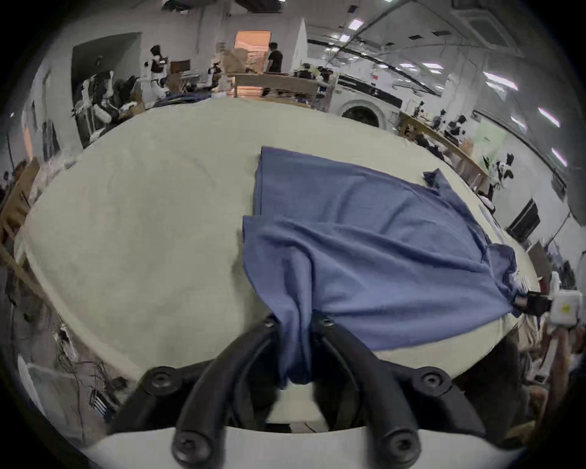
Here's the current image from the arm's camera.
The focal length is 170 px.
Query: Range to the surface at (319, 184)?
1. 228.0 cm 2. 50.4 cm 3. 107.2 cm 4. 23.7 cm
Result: 4
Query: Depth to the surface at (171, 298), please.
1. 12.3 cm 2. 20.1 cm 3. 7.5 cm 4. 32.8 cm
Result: 1
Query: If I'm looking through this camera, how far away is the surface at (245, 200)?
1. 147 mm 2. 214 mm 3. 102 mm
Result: 2
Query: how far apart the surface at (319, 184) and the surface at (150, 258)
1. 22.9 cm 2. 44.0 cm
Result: 1
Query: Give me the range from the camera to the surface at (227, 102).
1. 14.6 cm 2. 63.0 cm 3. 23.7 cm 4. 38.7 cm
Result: 2
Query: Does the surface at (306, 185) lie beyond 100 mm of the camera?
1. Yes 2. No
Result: 1
